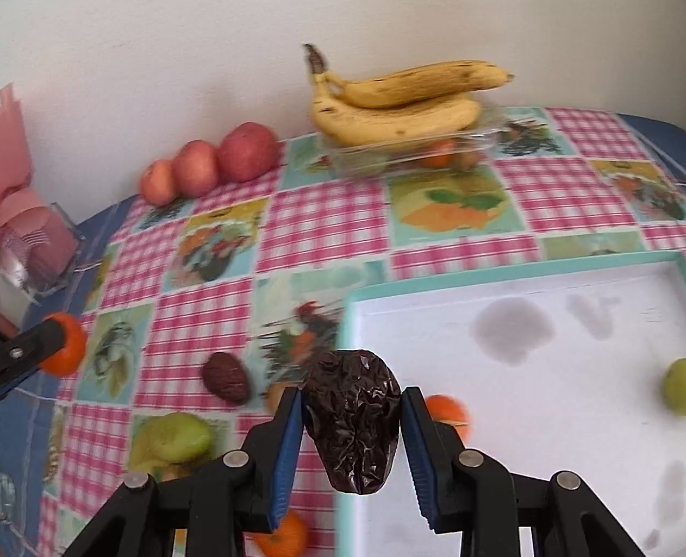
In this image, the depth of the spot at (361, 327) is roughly 23.5 centimeters.
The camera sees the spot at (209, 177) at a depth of 39.6 centimeters.
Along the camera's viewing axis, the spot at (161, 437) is 18.8 centimeters out.
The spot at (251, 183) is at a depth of 40.1 centimeters.
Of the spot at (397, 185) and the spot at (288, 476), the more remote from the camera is the spot at (397, 185).
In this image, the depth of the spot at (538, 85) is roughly 34.6 centimeters.
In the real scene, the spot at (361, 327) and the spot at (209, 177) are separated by 29.8 centimeters, point to point.
